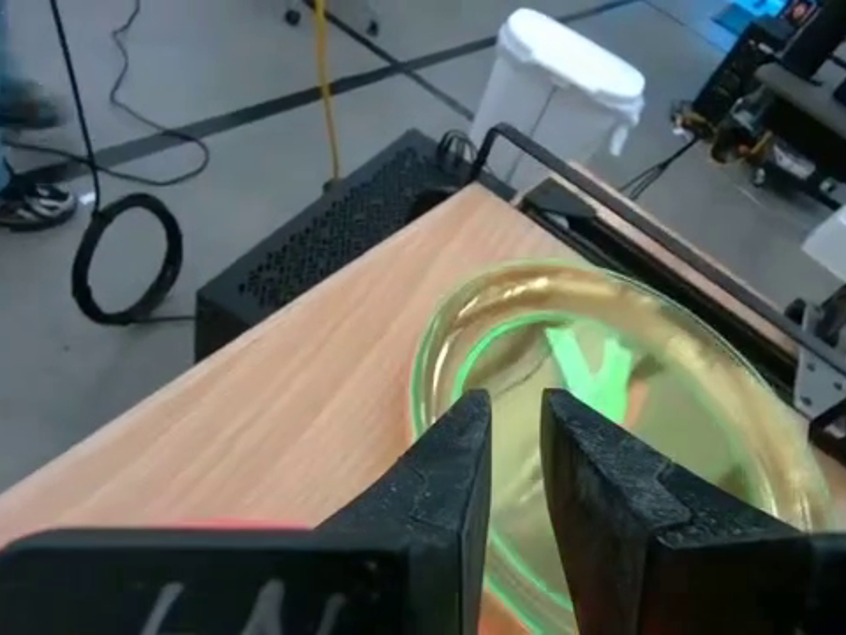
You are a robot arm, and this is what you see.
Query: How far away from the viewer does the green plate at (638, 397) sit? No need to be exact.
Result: 214 millimeters.
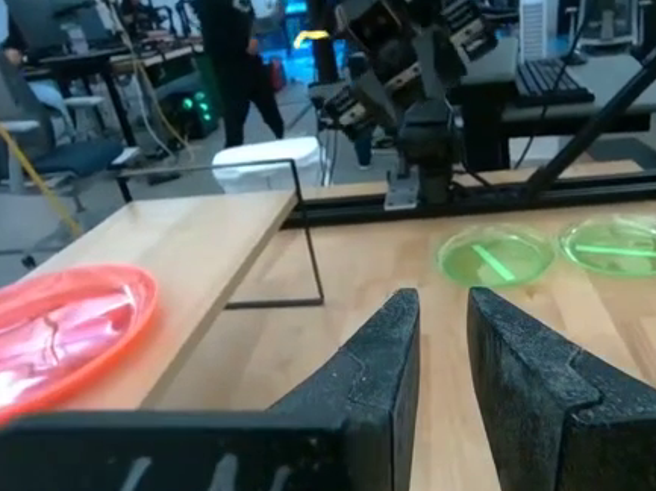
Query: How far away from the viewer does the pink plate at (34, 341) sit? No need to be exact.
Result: 321 millimeters.
